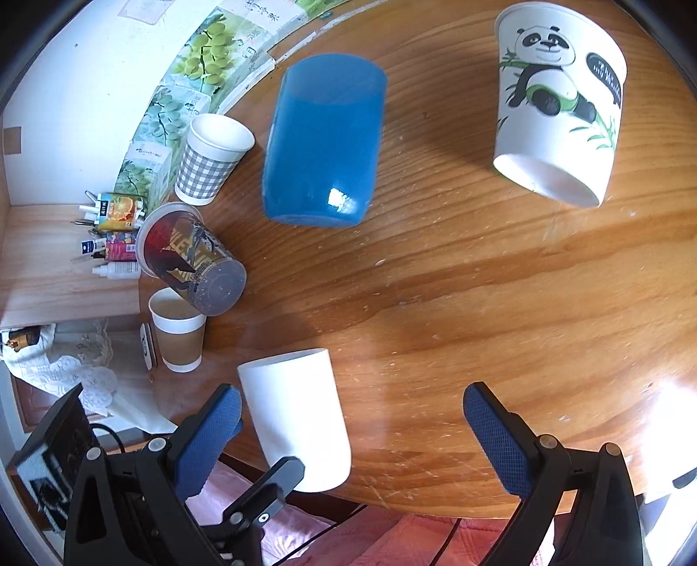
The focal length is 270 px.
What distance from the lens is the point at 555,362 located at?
10.6cm

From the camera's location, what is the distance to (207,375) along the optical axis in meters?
0.294

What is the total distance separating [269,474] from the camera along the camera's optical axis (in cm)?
11.3

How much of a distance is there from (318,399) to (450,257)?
105 mm

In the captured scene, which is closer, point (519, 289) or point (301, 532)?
point (519, 289)

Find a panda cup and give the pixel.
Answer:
[557, 109]

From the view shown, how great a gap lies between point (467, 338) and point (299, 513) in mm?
964

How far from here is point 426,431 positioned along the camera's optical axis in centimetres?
14.7

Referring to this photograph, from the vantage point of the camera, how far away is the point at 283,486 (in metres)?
0.114

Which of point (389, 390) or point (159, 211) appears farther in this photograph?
point (159, 211)

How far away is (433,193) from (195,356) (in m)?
0.292

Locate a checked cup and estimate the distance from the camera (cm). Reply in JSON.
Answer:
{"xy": [209, 160], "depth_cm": 19.2}

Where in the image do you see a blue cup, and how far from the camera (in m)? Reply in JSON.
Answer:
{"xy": [322, 139], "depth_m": 0.114}

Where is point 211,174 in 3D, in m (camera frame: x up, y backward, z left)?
(0.128, -0.209, 0.136)

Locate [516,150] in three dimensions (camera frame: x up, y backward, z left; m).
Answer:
(0.058, -0.073, -0.060)

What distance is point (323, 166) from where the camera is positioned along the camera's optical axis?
11.7 cm

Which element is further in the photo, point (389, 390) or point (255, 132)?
point (255, 132)

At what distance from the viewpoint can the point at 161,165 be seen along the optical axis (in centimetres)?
40.8

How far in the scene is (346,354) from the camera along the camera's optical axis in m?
0.175

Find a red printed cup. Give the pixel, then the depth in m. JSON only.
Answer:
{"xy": [187, 257], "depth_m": 0.188}

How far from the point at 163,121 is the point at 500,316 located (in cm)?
55.8

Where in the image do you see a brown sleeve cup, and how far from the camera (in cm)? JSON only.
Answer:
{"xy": [178, 335], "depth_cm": 23.5}
